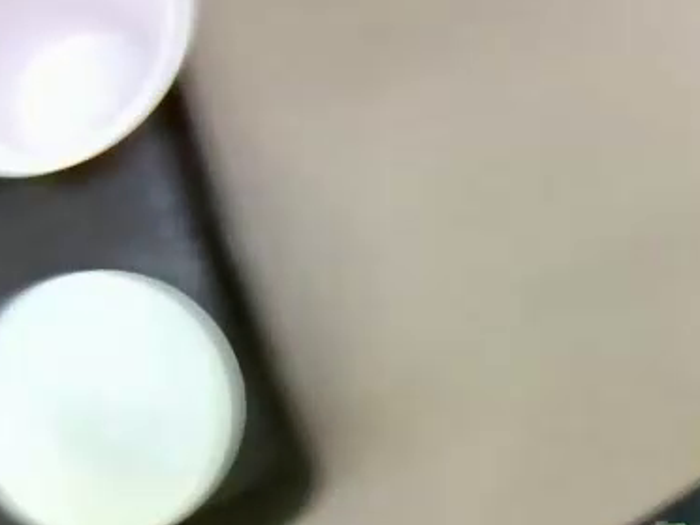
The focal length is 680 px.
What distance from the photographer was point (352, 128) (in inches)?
13.26

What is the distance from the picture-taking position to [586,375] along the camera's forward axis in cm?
37.4

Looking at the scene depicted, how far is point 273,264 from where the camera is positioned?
0.333 m

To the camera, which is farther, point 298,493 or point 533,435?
point 533,435

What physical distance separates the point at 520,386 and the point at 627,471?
100 mm

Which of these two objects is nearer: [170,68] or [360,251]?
[170,68]

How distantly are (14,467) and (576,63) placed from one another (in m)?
0.349

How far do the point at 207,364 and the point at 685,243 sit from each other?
0.955ft

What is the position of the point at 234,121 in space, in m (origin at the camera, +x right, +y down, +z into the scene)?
(-0.057, -0.068, 0.325)

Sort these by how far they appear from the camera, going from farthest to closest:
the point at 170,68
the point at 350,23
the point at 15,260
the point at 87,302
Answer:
1. the point at 350,23
2. the point at 15,260
3. the point at 87,302
4. the point at 170,68

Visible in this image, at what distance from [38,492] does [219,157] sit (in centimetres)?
17.4

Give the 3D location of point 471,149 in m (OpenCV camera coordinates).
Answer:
(0.062, -0.060, 0.350)

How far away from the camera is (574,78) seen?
1.182ft

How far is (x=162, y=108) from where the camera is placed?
312 millimetres

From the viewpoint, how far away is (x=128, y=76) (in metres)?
0.304

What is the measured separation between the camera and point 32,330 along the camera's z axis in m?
0.258

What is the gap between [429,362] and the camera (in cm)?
35.2

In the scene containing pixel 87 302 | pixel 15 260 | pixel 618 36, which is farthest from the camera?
pixel 618 36

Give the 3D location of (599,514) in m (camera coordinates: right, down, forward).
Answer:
(0.152, 0.156, 0.382)

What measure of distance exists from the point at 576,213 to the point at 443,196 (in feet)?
0.262

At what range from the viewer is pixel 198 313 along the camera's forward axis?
0.321m

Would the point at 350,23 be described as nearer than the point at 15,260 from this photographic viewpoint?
No

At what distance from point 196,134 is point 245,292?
0.073 m
